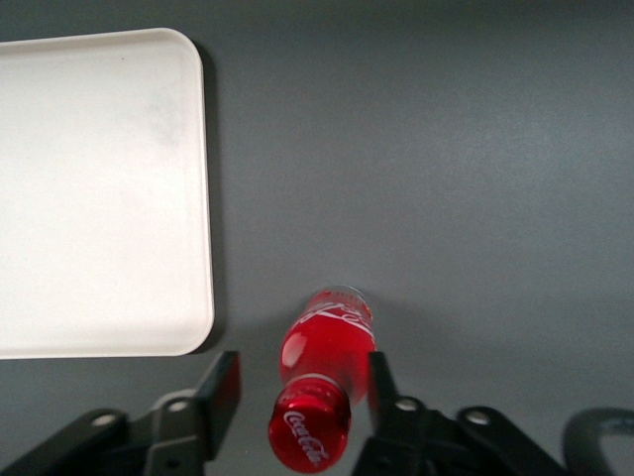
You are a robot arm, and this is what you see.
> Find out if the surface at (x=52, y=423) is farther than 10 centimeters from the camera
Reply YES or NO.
YES
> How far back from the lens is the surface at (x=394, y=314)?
30.6 centimeters
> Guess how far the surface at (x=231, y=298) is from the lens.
31.6 centimeters
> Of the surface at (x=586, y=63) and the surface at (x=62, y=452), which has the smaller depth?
the surface at (x=62, y=452)
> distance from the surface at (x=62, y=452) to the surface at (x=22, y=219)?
32.3 centimeters
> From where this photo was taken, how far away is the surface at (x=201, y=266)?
31.7 centimeters
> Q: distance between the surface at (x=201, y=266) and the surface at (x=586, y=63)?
34.4 centimeters
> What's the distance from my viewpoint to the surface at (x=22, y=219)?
33.0 centimeters
